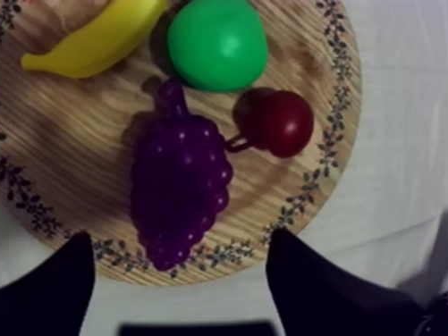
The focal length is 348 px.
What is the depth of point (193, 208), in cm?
22.7
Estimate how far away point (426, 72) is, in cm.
30.0
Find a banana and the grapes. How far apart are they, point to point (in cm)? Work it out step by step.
Banana: at (98, 41), depth ≈ 21.1 cm
Grapes: at (180, 183), depth ≈ 22.1 cm
Difference in the image plane ≈ 10.7 cm
Depth difference = 22.1 − 21.1 = 1.0 cm
Straight-line distance = √(difference in the image plane² + depth difference²) = √(10.7² + 1.0²) = 10.7 cm
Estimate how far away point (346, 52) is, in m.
0.27
